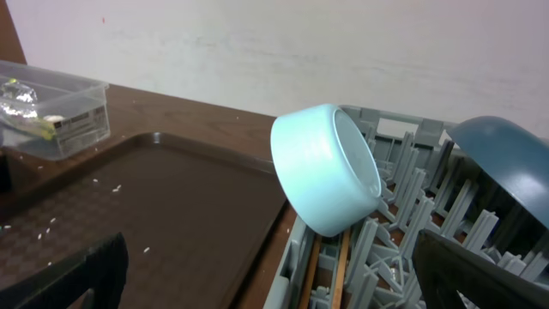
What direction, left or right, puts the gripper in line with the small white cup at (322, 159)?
right

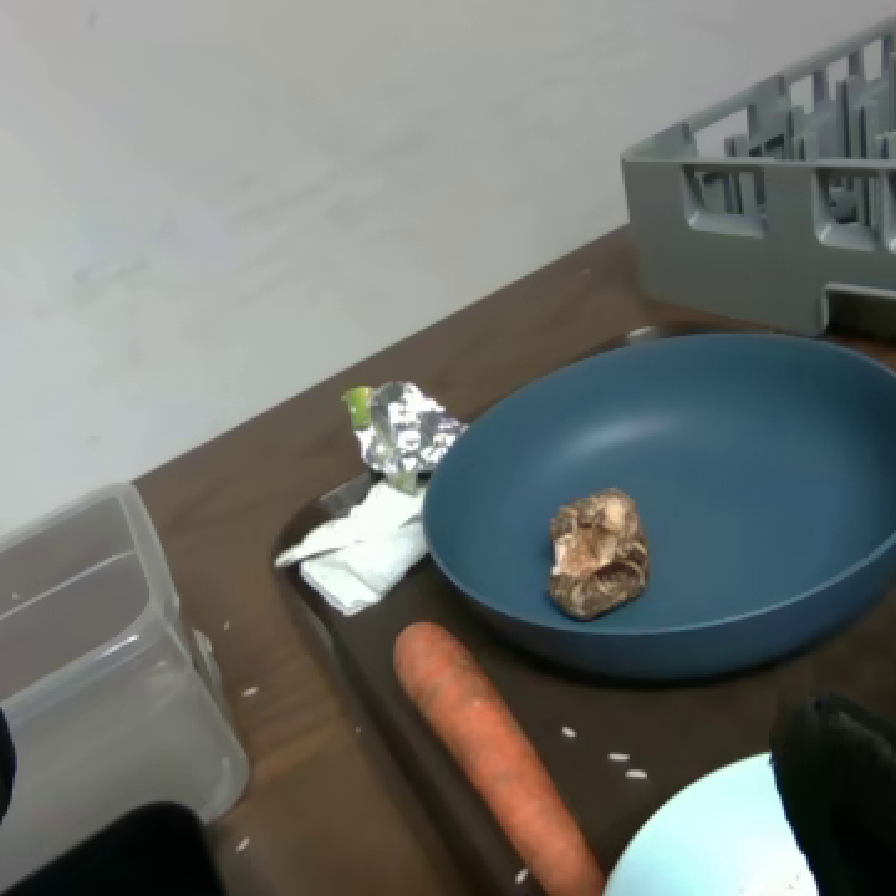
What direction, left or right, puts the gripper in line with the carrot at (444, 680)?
right

